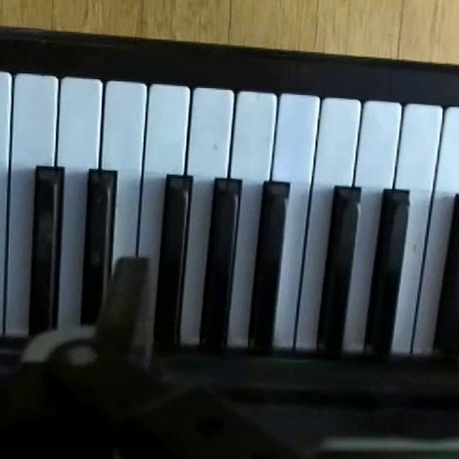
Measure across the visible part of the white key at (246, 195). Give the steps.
Physical size ≈ 14.5 cm
Edges: (231, 346), (257, 93)
Size in pixels = √((257 - 231)² + (346 - 93)²) = 254 px
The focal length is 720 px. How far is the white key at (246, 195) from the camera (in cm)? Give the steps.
Distance = focal length · physical size / size in pixels = 720 · 14.5 / 254 = 41.1 cm
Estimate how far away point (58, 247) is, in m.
0.39
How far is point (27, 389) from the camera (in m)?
0.11
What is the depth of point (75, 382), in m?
0.11
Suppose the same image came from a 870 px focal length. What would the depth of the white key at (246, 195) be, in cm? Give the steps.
Distance = focal length · physical size / size in pixels = 870 · 14.5 / 254 = 49.7 cm
